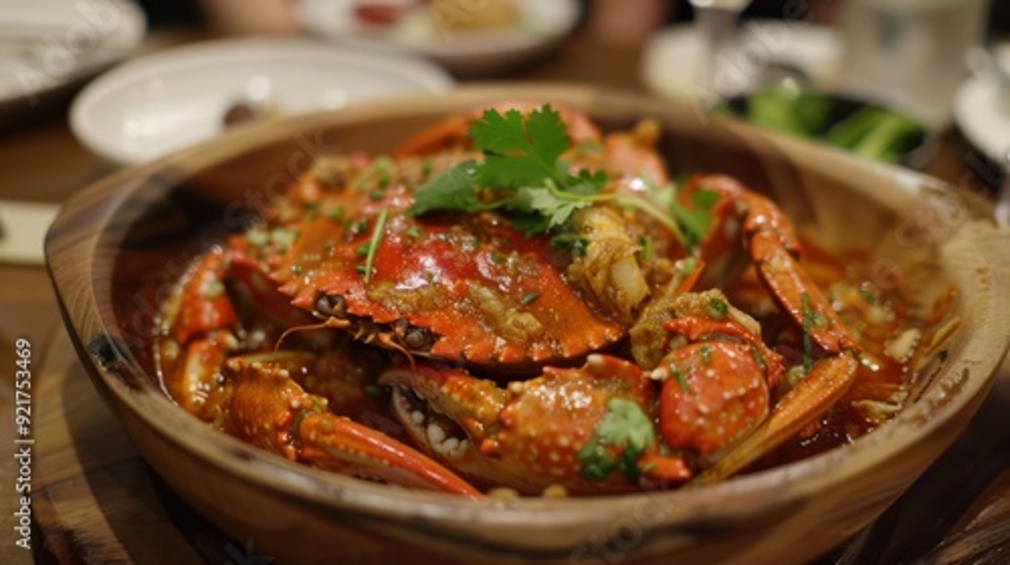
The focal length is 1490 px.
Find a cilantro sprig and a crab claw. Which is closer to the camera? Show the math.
Cilantro sprig: at (532, 178), depth ≈ 50.5 cm
Crab claw: at (538, 424), depth ≈ 43.8 cm
Depths: 43.8 < 50.5
Closer: crab claw
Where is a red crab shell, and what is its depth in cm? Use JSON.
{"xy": [439, 283], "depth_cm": 49.7}
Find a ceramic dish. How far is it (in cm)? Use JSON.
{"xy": [233, 79], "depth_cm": 85.7}
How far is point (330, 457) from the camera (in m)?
0.452
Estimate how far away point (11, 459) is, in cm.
49.1
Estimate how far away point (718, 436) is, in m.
0.430
